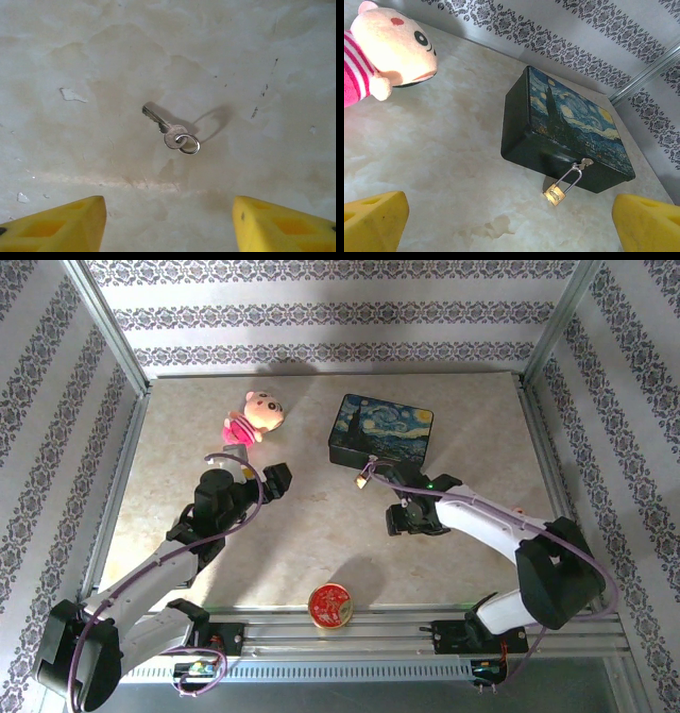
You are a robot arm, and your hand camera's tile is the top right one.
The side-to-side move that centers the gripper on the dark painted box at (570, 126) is 0.103 meters right.
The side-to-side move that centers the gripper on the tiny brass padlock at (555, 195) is 0.074 meters right.
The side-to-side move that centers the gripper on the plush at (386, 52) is 0.151 meters left.
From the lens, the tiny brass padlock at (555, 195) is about 0.338 meters away.
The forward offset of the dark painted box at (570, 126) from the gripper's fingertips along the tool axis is 0.251 meters.
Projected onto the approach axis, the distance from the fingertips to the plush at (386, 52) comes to 0.194 meters.
